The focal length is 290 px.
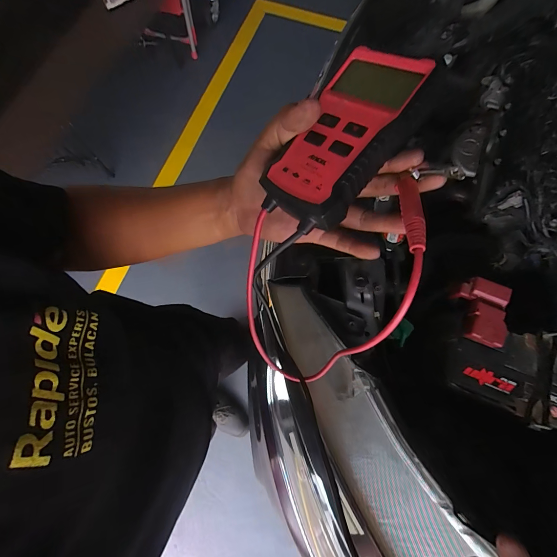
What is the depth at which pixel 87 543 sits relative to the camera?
185mm

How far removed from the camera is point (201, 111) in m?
1.67

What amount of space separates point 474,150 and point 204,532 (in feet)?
5.25

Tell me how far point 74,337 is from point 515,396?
585 mm

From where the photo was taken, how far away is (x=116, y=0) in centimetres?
130.5

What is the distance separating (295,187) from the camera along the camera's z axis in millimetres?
221

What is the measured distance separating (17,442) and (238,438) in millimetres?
1224

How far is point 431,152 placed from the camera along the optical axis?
84.2 cm

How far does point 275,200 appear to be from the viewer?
0.24 m

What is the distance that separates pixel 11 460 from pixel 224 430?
121.0 cm

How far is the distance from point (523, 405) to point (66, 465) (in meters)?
0.58

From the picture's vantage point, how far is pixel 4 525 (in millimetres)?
141

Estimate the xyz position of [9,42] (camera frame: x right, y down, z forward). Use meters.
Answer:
(-1.133, -0.995, 1.193)

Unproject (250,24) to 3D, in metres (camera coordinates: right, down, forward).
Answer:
(-0.165, -1.481, 1.666)

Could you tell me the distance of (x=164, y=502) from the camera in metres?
0.29

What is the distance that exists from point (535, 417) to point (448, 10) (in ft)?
2.68

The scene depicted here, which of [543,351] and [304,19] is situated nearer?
[543,351]

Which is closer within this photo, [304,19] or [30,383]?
[30,383]

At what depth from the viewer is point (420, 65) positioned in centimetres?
20.7

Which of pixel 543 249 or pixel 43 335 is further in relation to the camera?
pixel 543 249

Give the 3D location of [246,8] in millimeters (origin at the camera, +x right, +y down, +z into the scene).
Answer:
(-217, -1799, 1902)

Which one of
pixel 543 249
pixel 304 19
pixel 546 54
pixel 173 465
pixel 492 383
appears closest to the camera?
pixel 173 465

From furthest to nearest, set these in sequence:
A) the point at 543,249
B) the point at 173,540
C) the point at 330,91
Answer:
the point at 173,540 > the point at 543,249 > the point at 330,91
